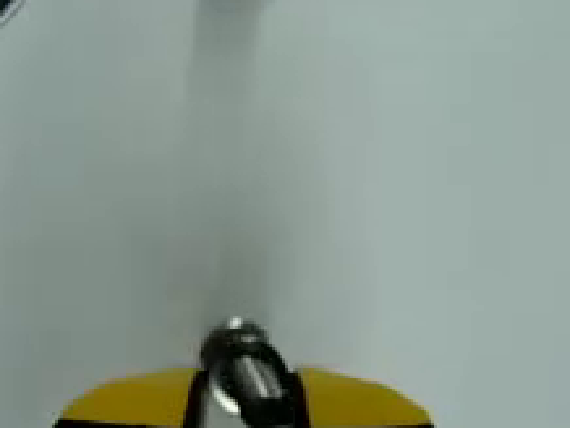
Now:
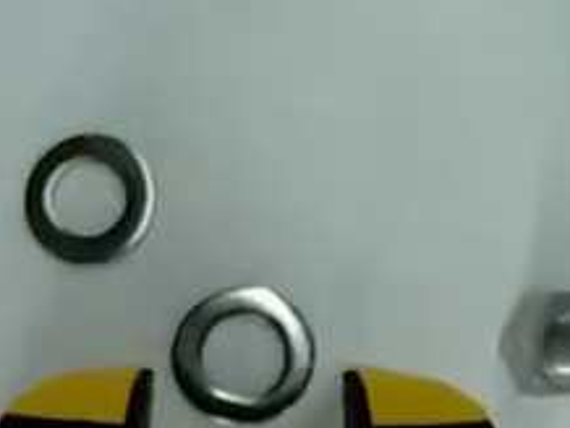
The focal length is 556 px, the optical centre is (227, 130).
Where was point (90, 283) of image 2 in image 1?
out of view
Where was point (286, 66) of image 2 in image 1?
out of view
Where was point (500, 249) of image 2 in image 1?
out of view
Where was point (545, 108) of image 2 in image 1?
out of view
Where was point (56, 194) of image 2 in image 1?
out of view
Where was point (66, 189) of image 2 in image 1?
out of view
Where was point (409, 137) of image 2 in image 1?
out of view
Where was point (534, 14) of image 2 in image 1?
out of view
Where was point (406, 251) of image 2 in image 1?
out of view
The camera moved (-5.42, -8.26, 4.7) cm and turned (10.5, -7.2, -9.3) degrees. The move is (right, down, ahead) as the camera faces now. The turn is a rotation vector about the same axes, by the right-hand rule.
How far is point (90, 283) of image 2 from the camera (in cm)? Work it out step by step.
In image 1: out of view, so can't triangulate
Depth by eye ≈ 13.8 cm
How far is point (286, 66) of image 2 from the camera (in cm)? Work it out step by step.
In image 1: out of view, so can't triangulate
Depth by eye ≈ 16.1 cm
